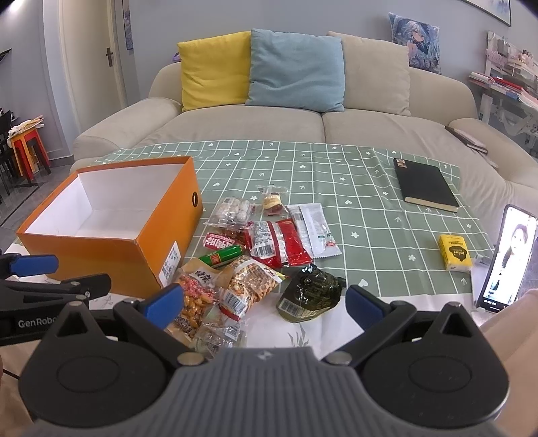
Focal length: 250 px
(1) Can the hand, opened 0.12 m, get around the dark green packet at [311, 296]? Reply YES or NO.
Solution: YES.
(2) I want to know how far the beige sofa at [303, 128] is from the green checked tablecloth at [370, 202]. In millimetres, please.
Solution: About 460 mm.
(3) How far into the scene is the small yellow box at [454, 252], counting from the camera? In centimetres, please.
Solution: About 34.0 cm.
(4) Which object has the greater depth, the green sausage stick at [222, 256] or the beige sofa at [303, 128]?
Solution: The beige sofa.
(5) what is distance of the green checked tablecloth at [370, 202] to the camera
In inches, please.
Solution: About 19.1 in.
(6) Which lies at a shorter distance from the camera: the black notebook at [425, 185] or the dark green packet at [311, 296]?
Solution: The dark green packet.
